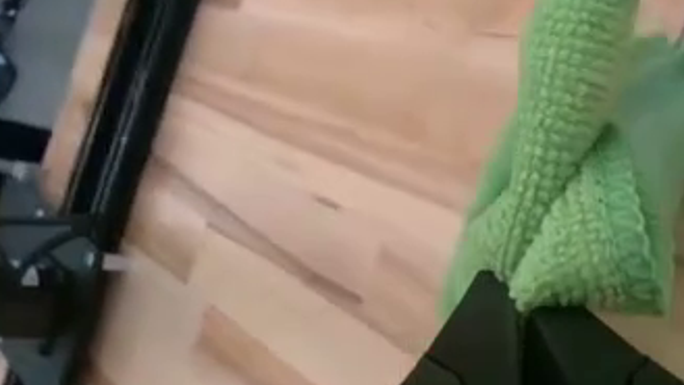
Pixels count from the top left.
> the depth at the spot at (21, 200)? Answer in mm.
653mm
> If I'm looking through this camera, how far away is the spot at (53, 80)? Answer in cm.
301.7cm
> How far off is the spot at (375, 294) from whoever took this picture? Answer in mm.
347mm
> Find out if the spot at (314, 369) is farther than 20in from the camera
no
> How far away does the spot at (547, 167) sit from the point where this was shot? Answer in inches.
3.9in
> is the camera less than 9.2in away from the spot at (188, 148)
no
